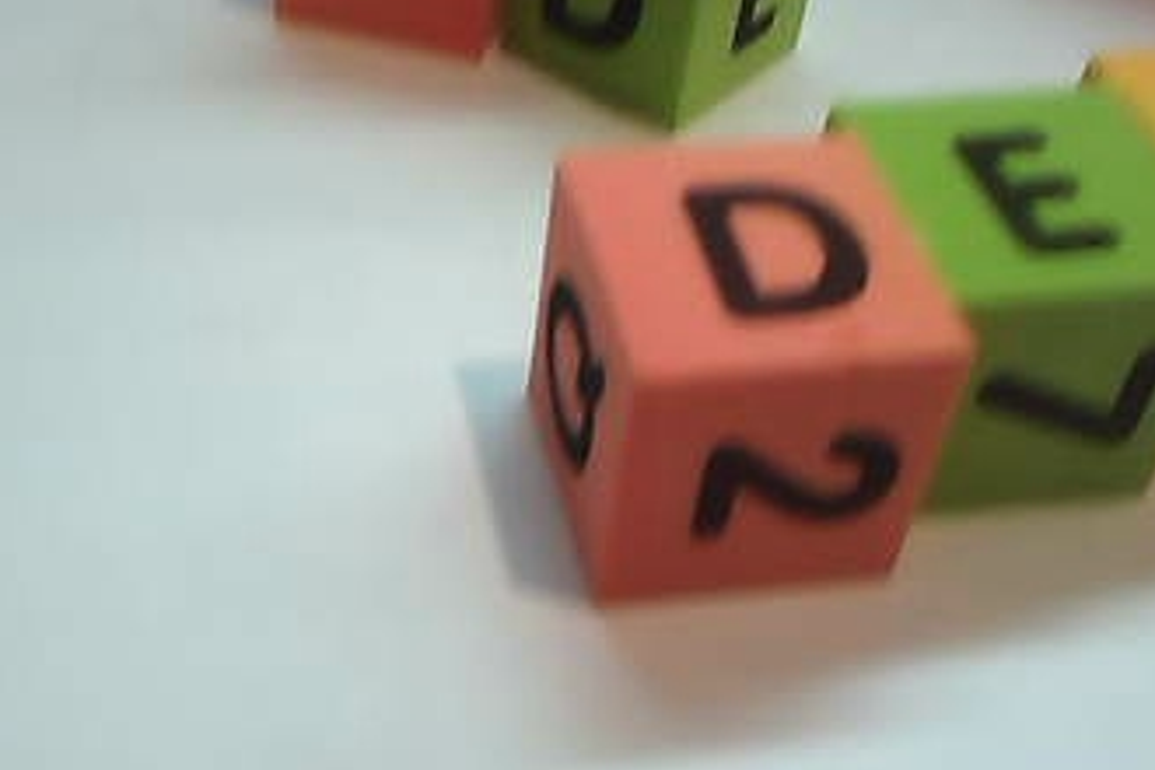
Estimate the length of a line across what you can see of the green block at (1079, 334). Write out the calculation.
Real span ~ 6.9 cm
Opposite edges: (1019, 94), (1119, 491)
Apparent span = sqrt((1119 - 1019)**2 + (491 - 94)**2) = 409 px
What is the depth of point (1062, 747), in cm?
23.7
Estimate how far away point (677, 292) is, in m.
0.228
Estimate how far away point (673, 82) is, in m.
0.335
